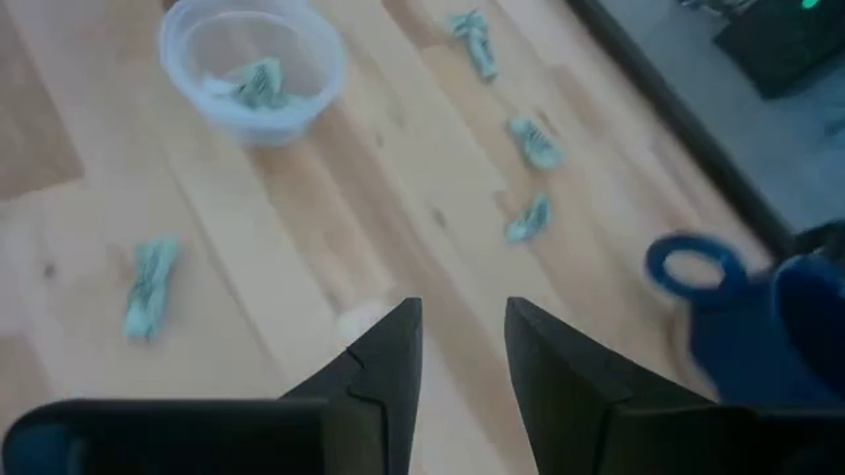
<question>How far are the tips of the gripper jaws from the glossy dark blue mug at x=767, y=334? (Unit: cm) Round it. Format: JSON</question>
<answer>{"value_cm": 27}</answer>
